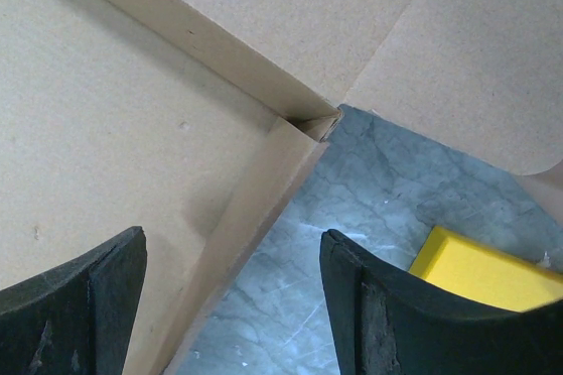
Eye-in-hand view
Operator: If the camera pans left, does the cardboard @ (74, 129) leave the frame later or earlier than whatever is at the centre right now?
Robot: Later
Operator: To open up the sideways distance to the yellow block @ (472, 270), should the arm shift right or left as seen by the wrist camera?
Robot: Left
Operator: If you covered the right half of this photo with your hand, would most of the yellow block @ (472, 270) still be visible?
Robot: No
